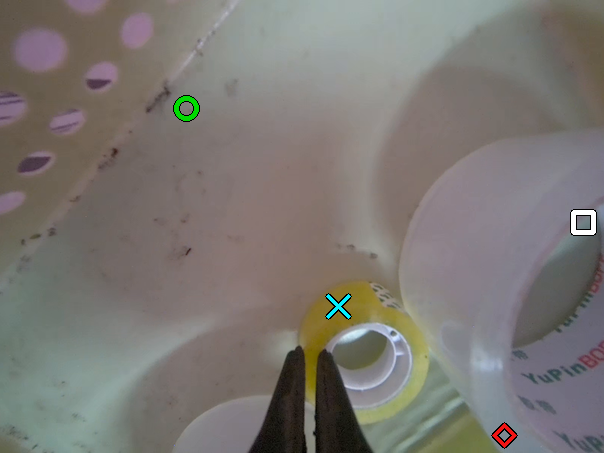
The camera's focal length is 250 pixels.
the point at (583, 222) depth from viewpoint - 0.097 metres
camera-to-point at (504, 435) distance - 0.067 metres
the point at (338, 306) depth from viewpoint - 0.094 metres
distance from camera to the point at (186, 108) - 0.087 metres
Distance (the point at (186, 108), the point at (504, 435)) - 0.131 metres
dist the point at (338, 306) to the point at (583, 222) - 0.103 metres
